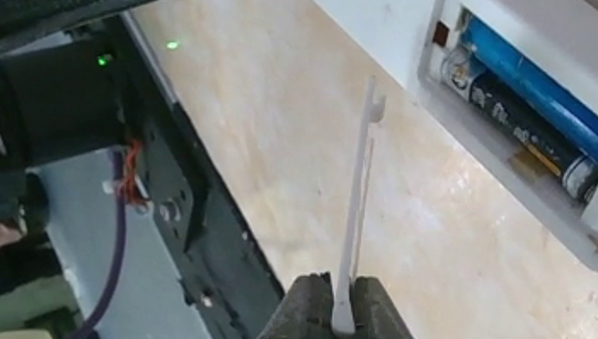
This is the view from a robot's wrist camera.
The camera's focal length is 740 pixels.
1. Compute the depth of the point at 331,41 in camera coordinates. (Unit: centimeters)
~23.7 cm
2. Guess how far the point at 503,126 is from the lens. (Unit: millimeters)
~149 mm
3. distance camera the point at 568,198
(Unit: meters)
~0.141 m
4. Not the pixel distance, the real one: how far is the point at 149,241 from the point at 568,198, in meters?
~0.401 m
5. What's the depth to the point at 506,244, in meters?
~0.189 m
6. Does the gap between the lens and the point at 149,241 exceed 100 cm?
no
